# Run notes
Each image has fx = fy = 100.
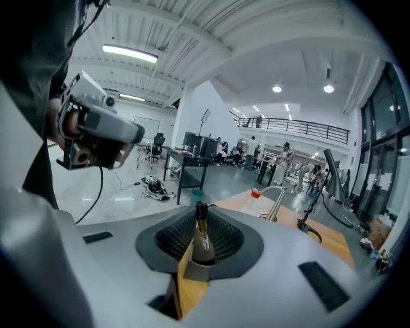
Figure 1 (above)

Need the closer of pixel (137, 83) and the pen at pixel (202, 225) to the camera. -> pen at pixel (202, 225)
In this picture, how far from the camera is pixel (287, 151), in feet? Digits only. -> 9.0
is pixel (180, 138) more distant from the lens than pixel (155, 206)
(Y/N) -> Y
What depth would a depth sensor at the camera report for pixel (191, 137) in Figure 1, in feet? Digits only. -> 9.7
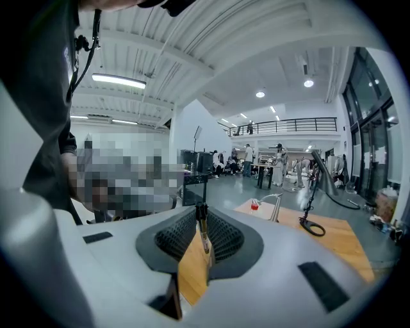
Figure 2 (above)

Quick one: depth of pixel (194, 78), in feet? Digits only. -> 5.7
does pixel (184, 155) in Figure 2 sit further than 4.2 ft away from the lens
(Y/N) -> Y
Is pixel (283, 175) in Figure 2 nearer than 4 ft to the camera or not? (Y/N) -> N
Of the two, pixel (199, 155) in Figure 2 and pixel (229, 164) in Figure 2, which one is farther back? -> pixel (229, 164) in Figure 2
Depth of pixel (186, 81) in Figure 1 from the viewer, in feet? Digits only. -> 7.9
